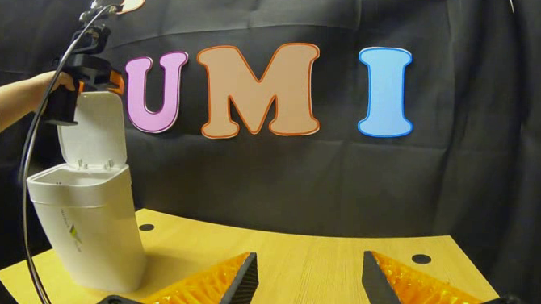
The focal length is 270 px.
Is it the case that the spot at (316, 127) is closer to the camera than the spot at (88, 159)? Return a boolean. false
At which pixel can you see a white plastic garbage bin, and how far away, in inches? (89, 233), 14.2 in
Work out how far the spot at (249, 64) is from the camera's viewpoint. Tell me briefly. It's 28.8 in away.
